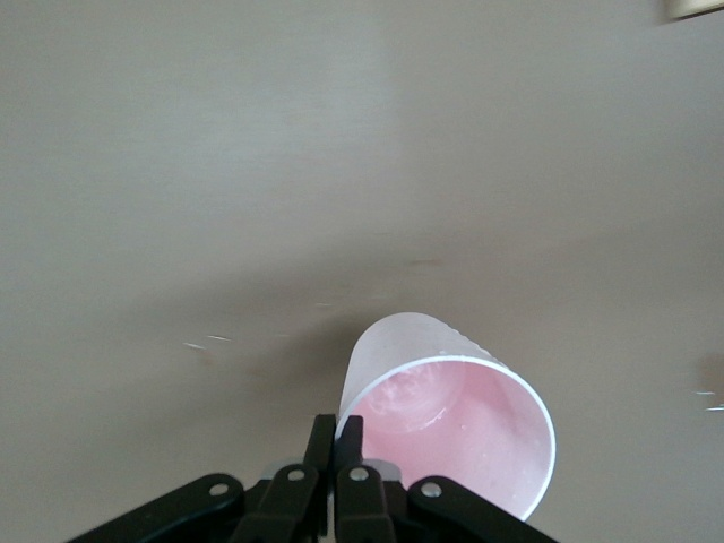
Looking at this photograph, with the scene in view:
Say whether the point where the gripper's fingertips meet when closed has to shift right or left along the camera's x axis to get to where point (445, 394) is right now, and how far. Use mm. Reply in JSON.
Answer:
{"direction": "right", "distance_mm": 53}

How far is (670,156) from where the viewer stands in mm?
389

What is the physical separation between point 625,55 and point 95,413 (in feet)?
1.700

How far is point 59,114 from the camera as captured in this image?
0.298 m

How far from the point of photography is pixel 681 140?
1.272ft

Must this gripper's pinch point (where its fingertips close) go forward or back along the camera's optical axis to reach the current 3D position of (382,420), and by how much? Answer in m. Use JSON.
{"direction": "forward", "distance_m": 0.068}

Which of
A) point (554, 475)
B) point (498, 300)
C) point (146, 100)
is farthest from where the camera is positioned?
point (554, 475)

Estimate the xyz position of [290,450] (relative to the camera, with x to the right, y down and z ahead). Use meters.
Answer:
(-0.064, 0.148, 0.372)

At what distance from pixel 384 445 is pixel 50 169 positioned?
0.292 metres

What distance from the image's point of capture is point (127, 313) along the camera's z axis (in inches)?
12.96

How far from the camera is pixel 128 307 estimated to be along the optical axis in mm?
328

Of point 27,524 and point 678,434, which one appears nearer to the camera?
point 27,524

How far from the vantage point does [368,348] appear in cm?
19.4

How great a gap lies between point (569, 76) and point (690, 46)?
116 millimetres

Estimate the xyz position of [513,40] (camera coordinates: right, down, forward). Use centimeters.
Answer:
(11.7, -18.8, 34.6)

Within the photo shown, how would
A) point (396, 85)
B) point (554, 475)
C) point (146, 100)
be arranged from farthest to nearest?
point (554, 475)
point (396, 85)
point (146, 100)

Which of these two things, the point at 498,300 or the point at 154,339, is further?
the point at 498,300

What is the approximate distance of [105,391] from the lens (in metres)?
0.336

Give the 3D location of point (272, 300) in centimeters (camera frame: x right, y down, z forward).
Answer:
(-7.4, 1.9, 34.7)

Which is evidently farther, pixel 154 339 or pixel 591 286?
pixel 591 286

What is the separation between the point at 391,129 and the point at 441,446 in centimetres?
23.5

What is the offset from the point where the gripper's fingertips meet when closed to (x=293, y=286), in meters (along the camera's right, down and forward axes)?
(-0.047, -0.054, 0.184)

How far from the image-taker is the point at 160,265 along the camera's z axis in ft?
1.074

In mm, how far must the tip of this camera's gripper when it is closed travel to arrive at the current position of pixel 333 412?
216

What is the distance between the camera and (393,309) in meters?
0.366

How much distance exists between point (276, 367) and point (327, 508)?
0.236m

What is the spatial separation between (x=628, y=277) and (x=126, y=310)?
43.1 cm
